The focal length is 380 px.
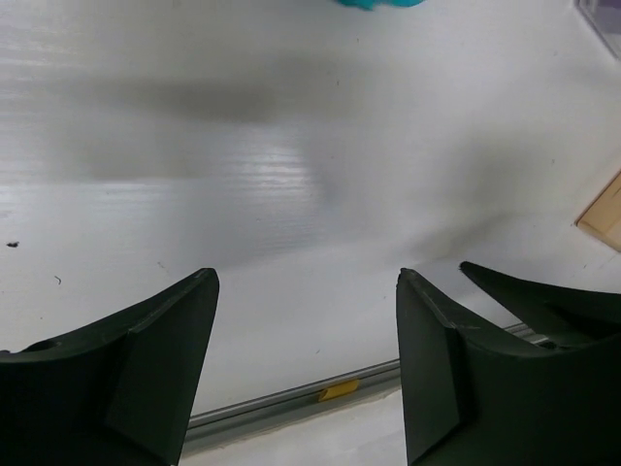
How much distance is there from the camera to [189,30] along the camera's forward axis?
0.472 ft

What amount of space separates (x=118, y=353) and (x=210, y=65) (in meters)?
0.120

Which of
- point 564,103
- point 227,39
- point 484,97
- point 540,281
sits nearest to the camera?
point 227,39

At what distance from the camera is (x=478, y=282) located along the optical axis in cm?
25.7

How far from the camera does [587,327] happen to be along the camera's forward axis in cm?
19.2

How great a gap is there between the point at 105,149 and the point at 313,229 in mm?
115

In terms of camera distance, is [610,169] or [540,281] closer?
[610,169]

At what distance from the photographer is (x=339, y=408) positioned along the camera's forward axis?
0.350 m

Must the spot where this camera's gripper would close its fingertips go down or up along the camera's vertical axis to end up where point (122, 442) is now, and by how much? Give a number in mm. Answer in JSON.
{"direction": "down", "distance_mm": 27}

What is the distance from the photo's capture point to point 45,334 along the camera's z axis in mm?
191

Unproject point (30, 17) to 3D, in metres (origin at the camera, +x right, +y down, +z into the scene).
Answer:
(-0.092, -0.072, 0.124)

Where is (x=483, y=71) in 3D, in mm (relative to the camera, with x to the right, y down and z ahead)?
(96, -92, 210)

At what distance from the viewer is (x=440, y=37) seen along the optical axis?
18.8 cm

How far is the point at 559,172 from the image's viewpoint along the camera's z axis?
11.56 inches

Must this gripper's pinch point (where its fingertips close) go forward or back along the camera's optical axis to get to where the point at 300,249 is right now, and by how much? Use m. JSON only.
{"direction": "forward", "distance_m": 0.079}

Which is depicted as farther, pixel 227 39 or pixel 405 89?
pixel 405 89

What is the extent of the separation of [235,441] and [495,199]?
0.279 meters

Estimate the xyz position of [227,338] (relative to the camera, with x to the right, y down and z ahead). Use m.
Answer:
(-0.054, 0.066, 0.246)

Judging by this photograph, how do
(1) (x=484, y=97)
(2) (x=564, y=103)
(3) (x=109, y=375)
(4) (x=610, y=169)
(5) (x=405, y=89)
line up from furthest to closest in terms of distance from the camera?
(4) (x=610, y=169) > (2) (x=564, y=103) > (1) (x=484, y=97) > (5) (x=405, y=89) > (3) (x=109, y=375)

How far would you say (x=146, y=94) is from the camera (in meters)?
0.150

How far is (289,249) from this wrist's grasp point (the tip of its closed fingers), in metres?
0.077

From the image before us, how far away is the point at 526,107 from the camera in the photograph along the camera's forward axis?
0.785 feet

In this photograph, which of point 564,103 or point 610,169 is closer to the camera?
point 564,103

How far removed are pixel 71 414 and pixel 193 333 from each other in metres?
0.059

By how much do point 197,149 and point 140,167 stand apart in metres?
0.026

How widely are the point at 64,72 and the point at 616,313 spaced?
10.06 inches

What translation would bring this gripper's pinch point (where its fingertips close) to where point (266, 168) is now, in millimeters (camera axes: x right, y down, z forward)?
(-16, -50, 40)
